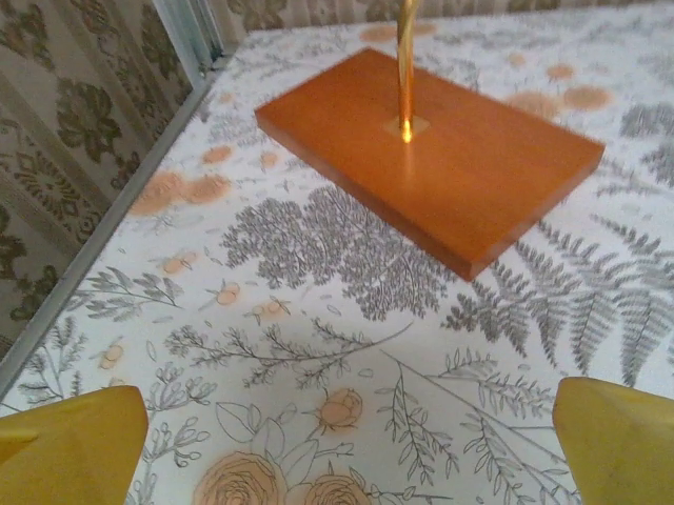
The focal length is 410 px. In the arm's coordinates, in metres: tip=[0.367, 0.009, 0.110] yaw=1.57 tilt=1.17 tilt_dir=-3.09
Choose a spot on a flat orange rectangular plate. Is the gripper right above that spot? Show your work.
Flat orange rectangular plate: pixel (442, 158)
Spot straight below the gripper: (379, 490)
Gap right in the image ≈ 0.052 m
Gap up in the image ≈ 0.174 m
Image right, in the arm's axes = (cos(yaw), sin(yaw)) = (cos(1.57), sin(1.57)) = (0.001, 1.000)
Image up, in the arm's axes = (-sin(yaw), cos(yaw)) = (-1.000, 0.001)
Move = gap right × image right + gap up × image up = 0.052 × (0.001, 1.000) + 0.174 × (-1.000, 0.001) = (-0.174, 0.052) m
New position = tip + move = (0.367, 0.009) + (-0.174, 0.052) = (0.193, 0.061) m
Distance to move = √((-0.174)² + 0.052²) = 0.182 m
Lined up (within 0.02 m)? 0.182 ≥ 0.02, so no
